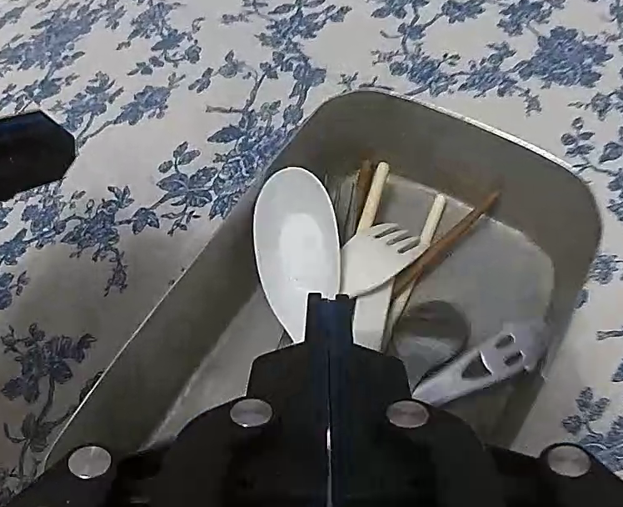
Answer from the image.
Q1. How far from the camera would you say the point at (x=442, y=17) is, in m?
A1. Estimated at 0.300 m.

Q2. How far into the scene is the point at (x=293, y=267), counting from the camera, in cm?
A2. 18.9 cm, roughly.

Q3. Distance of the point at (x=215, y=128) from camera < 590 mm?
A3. Yes.

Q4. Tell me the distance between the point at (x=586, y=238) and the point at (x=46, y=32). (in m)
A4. Around 0.401 m, point to point.

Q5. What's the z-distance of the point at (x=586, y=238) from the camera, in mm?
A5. Approximately 173 mm.

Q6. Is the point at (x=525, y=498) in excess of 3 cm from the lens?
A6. Yes.

